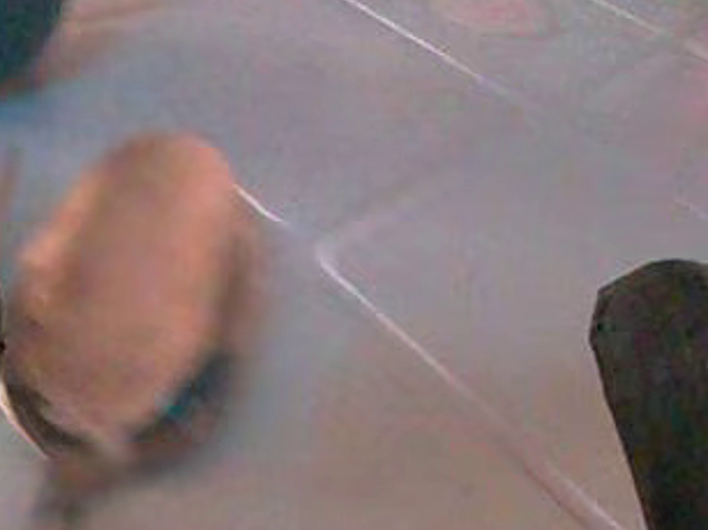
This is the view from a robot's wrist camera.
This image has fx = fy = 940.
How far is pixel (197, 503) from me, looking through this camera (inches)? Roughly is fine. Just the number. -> 5
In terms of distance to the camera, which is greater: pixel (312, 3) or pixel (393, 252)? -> pixel (312, 3)
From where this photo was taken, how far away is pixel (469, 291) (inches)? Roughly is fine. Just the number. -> 8
